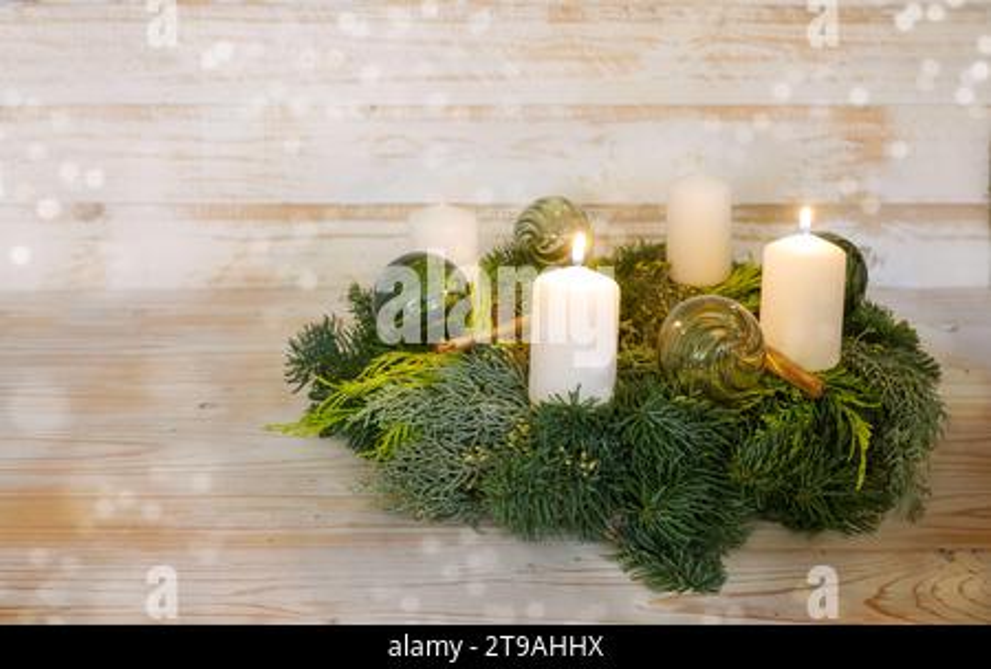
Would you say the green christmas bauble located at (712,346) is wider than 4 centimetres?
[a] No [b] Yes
b
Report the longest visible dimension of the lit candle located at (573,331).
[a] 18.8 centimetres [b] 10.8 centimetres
b
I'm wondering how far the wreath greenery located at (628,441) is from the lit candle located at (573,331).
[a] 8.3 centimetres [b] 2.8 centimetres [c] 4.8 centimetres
a
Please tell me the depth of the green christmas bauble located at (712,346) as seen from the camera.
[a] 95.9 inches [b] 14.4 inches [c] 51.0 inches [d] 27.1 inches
c
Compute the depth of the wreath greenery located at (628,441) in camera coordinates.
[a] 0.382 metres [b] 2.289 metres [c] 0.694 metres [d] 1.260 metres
d
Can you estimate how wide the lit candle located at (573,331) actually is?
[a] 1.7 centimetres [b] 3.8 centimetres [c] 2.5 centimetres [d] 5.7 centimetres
d
